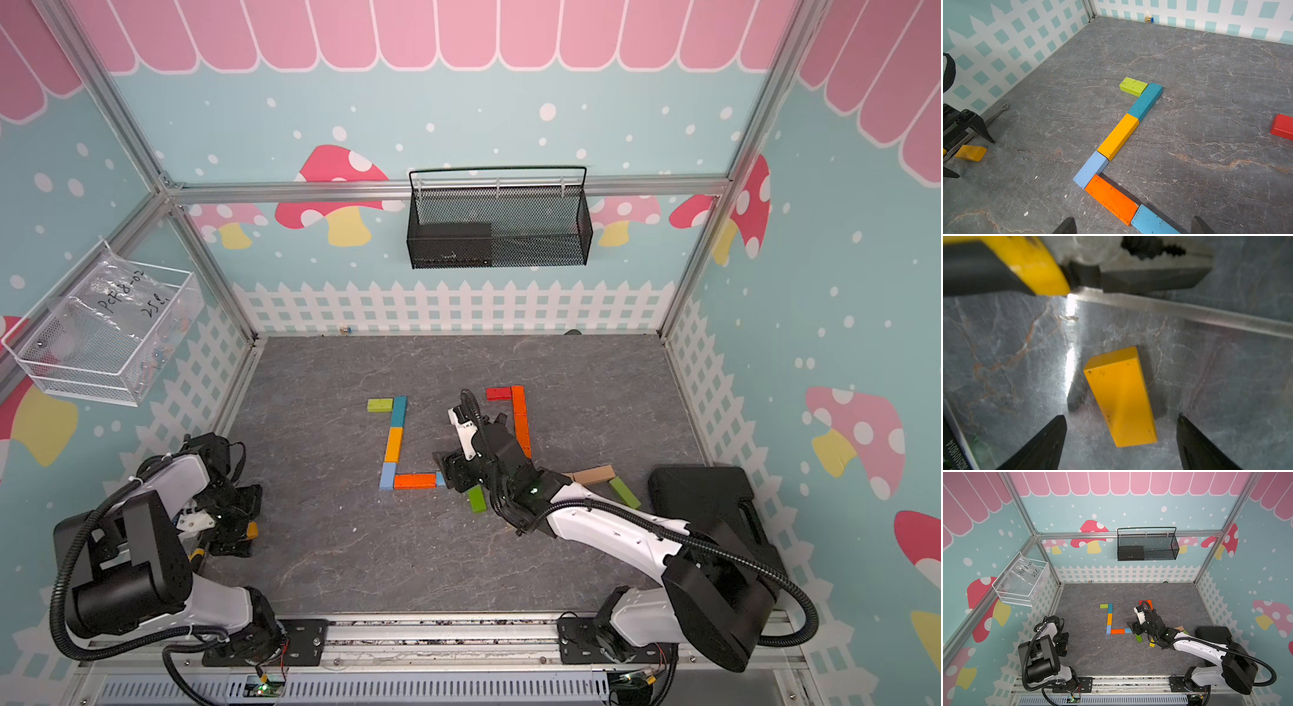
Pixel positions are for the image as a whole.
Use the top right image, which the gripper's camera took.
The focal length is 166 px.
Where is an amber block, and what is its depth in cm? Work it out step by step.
Pixel: (1118, 136)
Endpoints: (1103, 155), (1135, 117)
Size in the image = sqrt((1135 - 1103)**2 + (155 - 117)**2) = 50 px
Actual size ~ 8.9 cm
Depth = focal length * actual size / size in the image = 166 * 8.9 / 50 = 29.5 cm
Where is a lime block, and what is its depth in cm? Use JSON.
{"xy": [1133, 85], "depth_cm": 36.8}
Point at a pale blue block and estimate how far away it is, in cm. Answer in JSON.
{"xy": [1090, 169], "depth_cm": 28.4}
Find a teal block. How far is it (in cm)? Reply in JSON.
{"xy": [1145, 100], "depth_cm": 33.7}
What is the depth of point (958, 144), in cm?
39.7
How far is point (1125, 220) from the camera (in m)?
0.233
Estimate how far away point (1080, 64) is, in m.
0.481
